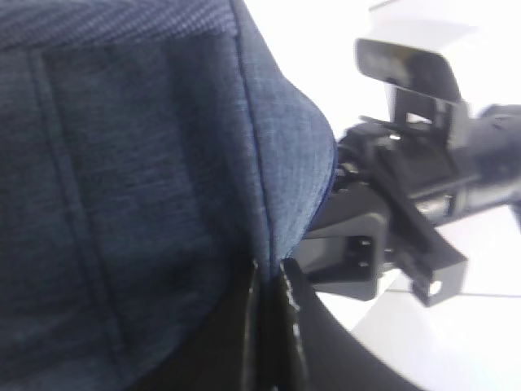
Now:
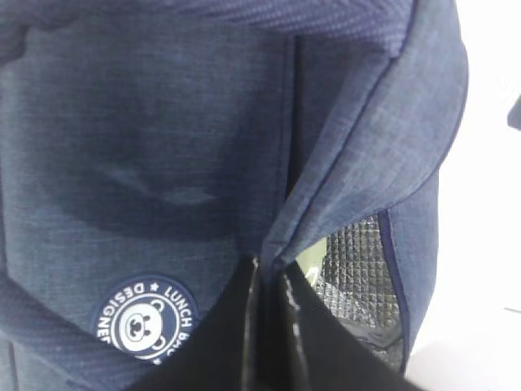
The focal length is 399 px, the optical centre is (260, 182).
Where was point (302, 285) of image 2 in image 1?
on the gripper
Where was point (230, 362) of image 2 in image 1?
on the gripper
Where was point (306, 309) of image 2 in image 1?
on the gripper
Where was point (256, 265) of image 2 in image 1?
on the gripper
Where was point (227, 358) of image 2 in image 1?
on the gripper
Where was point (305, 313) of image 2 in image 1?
on the gripper
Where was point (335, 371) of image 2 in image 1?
on the gripper
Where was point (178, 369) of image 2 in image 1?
on the gripper
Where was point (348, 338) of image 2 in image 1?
on the gripper
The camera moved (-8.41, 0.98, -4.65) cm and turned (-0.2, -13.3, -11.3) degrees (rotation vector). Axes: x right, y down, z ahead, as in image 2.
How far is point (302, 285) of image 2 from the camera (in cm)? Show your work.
Same point in image 1: it moves with the camera, so can't triangulate
Depth ≈ 9.8 cm
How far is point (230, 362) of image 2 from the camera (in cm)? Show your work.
Same point in image 1: it moves with the camera, so can't triangulate
Depth ≈ 6.8 cm
